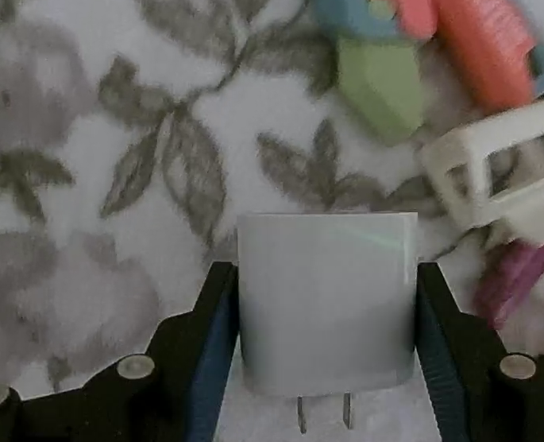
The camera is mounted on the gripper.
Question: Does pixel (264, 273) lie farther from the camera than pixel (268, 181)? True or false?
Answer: false

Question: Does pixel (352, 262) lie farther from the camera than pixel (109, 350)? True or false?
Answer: false

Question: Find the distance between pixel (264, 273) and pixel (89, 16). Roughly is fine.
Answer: Somewhere around 11 cm.

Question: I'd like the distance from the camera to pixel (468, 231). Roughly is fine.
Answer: Around 17 cm.

